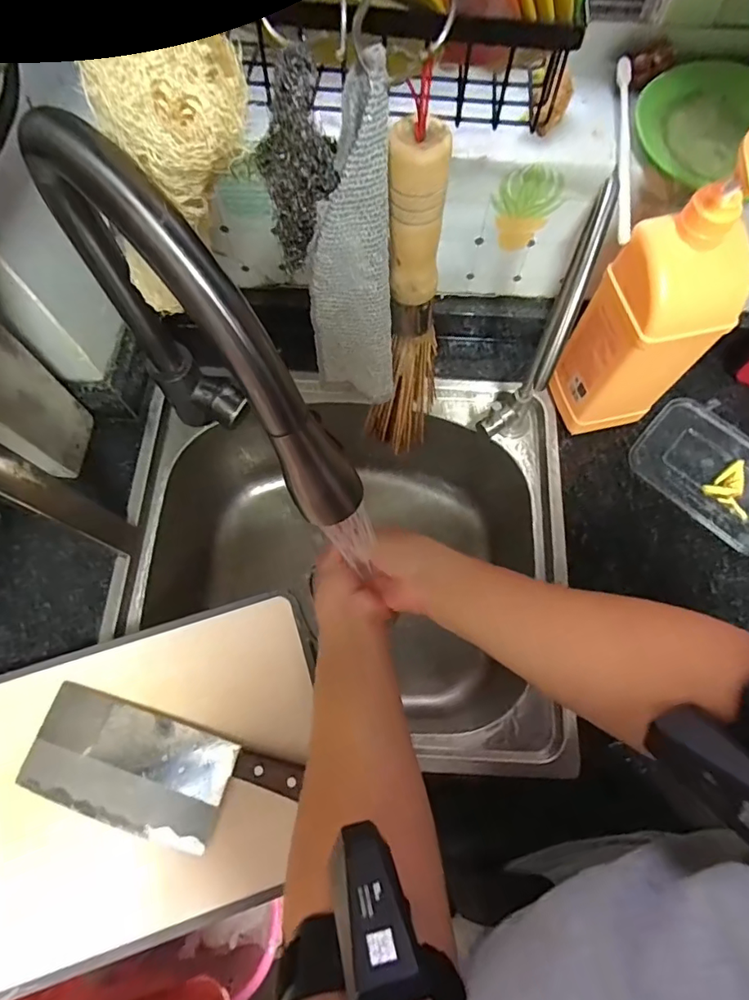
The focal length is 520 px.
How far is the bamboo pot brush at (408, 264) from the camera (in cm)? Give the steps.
Edges: (419, 124), (396, 452)
Real span parallel to the image plane ≈ 21.2 cm
Apparent span = √((419 − 396)² + (452 − 124)²) = 329 px
Distance = focal length × real span / apparent span = 520 × 21.2 / 329 = 33.5 cm
